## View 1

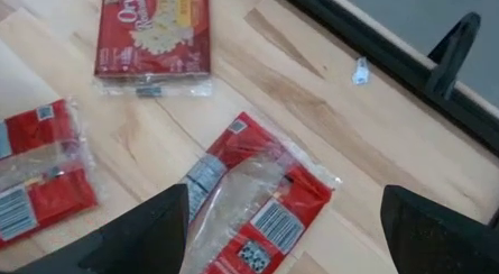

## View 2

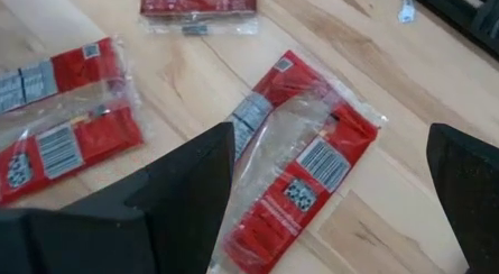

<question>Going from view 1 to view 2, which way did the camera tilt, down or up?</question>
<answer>down</answer>
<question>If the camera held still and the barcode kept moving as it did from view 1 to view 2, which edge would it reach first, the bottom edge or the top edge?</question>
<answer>the top edge</answer>
